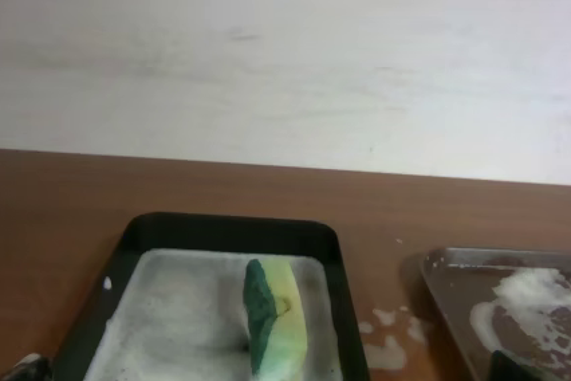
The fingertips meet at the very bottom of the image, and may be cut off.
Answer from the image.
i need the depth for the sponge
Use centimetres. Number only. 30.6
